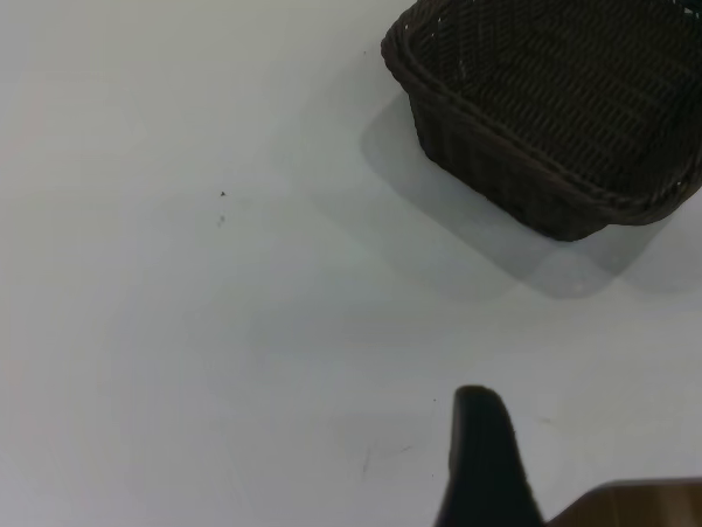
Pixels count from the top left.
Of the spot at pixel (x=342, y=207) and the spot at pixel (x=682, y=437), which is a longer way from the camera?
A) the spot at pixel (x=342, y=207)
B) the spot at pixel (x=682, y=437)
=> A) the spot at pixel (x=342, y=207)
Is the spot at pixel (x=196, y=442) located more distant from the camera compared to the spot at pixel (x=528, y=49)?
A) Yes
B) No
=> B) No
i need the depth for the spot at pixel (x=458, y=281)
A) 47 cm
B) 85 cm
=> A) 47 cm
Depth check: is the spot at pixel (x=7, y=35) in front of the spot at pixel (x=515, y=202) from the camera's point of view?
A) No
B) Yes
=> A) No
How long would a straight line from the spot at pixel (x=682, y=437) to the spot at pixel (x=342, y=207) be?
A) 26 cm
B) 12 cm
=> A) 26 cm
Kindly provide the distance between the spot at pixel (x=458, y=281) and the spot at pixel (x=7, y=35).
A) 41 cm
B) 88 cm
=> A) 41 cm
